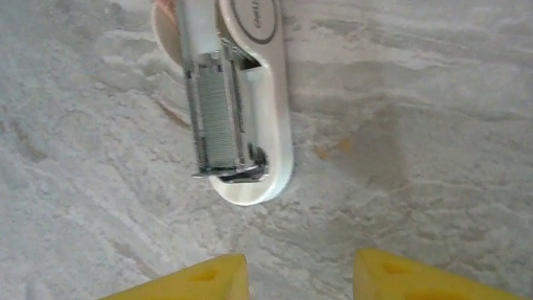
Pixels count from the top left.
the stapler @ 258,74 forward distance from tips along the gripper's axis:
3.8 cm
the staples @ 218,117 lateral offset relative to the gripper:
Left: 2.2 cm
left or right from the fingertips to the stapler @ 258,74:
Left
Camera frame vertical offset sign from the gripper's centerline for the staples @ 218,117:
Up
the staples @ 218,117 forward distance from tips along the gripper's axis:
3.1 cm
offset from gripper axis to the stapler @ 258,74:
Left: 1.1 cm, then up: 3.4 cm
